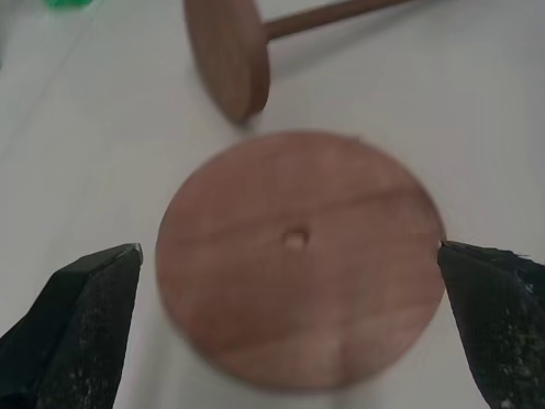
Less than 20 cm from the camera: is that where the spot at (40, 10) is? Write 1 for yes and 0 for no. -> 0
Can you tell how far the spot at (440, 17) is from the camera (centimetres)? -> Depth: 30.5 cm.
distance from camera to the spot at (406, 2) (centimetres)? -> 29.1 cm.
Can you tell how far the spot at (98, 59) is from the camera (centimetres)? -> 33.4 cm.
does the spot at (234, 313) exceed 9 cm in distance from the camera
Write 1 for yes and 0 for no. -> 1
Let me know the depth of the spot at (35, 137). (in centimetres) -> Estimated at 29.3 cm.
